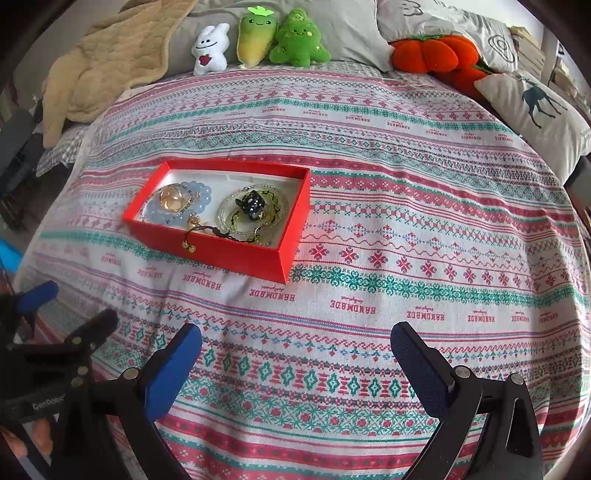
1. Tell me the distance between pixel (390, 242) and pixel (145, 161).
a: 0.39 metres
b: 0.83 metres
a
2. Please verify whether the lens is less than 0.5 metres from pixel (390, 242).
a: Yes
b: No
a
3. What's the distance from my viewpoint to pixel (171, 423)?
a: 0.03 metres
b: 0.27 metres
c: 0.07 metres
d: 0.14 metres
d
